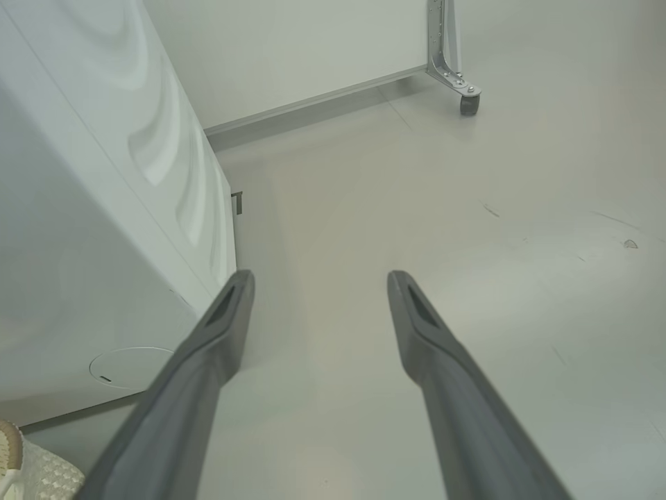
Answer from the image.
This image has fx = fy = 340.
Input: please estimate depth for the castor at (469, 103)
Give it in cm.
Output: I'd estimate 85.8 cm.
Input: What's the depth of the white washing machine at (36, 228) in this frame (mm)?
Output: Maybe 248 mm.
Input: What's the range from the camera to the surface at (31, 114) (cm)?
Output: The surface at (31, 114) sits about 20.7 cm away.
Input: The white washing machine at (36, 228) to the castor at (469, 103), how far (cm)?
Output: I get 88.7 cm.
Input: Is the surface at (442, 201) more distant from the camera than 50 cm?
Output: Yes
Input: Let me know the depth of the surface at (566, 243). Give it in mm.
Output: It's roughly 552 mm from the lens.
